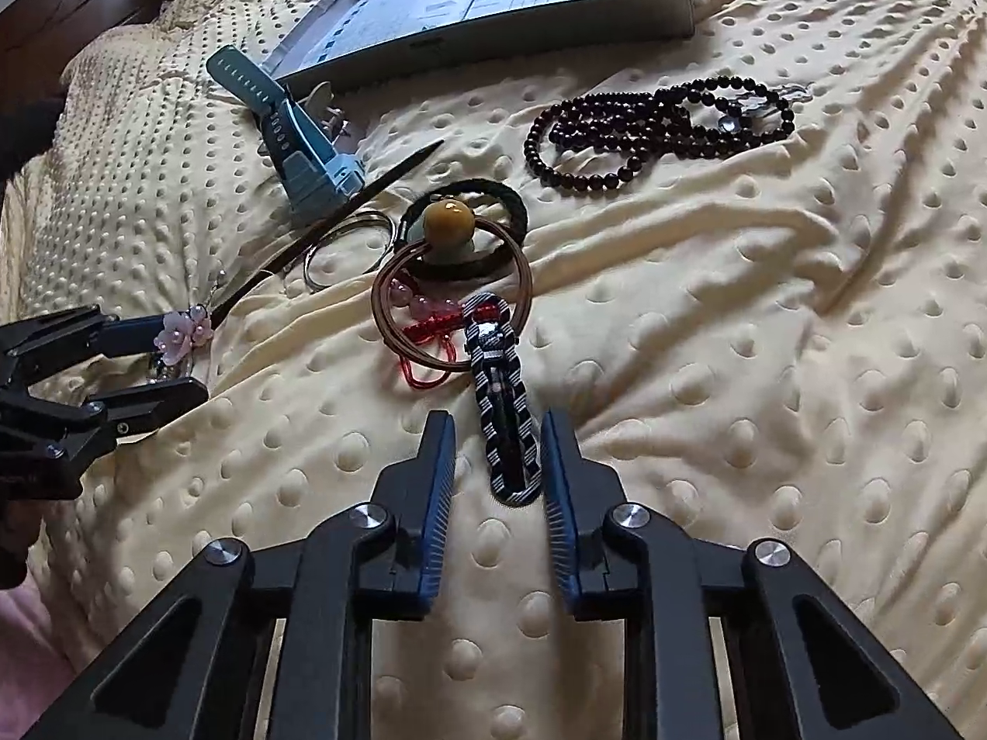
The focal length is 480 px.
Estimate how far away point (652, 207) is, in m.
0.150
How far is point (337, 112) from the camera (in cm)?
26.7
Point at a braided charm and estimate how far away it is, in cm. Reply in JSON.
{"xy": [510, 444], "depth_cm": 11.5}
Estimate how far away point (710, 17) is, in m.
0.233
